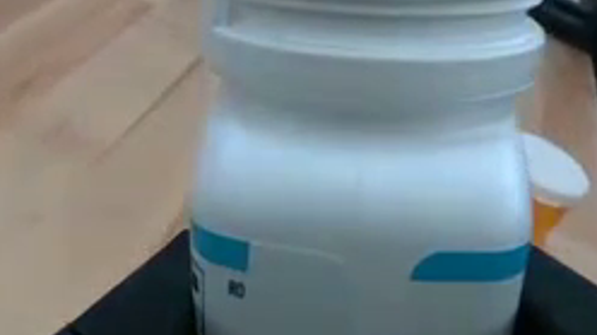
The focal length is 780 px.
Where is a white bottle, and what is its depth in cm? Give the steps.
Pixel: (371, 34)
Opposite edges: (194, 227), (528, 245)
Span in the image = sqrt((528 - 194)^2 + (245 - 227)^2) = 334 px
Actual span: about 3.3 cm
Distance from the camera = focal length * actual span / span in the image = 780 * 3.3 / 334 = 7.7 cm
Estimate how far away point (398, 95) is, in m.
0.073
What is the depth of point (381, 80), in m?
0.072
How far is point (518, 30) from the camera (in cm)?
7.7
